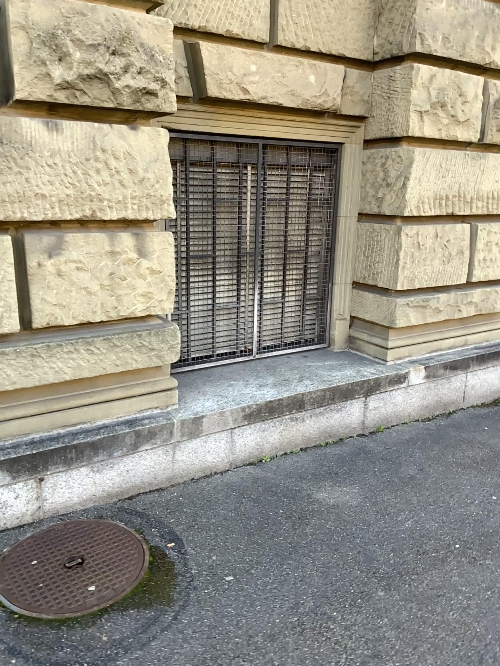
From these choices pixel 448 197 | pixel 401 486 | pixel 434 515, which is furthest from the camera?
pixel 448 197

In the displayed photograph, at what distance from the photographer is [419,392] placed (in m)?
4.03

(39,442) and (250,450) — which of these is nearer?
(39,442)

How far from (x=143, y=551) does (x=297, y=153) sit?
274 cm

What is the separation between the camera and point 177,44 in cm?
307

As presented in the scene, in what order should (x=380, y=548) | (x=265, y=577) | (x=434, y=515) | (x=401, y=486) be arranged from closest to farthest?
(x=265, y=577)
(x=380, y=548)
(x=434, y=515)
(x=401, y=486)

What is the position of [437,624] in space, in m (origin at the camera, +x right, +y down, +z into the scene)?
(0.76, 1.20, 2.22)

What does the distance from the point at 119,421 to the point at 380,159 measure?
2.49 m

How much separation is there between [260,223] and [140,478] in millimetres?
1905

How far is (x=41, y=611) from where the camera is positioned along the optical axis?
213cm

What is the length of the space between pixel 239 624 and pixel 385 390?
7.11ft

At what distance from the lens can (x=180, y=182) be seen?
3484 mm

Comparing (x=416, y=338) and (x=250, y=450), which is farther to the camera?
(x=416, y=338)

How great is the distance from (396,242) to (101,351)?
2.23 m

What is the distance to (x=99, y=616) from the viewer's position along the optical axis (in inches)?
84.7

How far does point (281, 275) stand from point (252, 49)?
5.00 ft

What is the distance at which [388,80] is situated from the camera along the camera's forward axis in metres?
3.73

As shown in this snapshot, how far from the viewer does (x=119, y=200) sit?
2670 mm

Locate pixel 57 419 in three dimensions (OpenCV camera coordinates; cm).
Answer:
(-97, 47, 280)

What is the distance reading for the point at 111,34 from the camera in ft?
8.22

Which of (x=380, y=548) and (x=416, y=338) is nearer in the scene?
(x=380, y=548)

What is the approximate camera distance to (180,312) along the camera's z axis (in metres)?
3.71

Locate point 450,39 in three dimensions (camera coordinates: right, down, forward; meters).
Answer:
(1.35, -1.92, 3.70)
